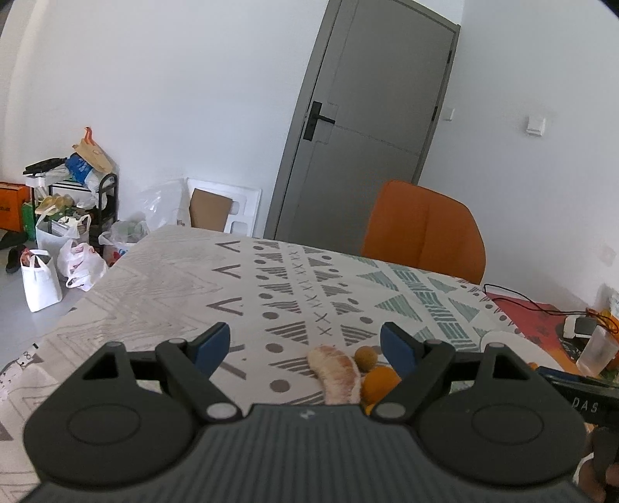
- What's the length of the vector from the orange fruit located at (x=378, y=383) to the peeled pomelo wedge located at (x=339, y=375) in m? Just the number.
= 0.039
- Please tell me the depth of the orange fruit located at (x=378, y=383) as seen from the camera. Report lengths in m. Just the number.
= 0.244
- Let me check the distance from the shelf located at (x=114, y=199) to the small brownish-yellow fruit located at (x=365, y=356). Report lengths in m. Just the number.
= 1.821
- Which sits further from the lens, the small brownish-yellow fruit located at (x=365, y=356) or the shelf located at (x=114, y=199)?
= shelf
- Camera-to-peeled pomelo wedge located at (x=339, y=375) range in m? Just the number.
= 0.260
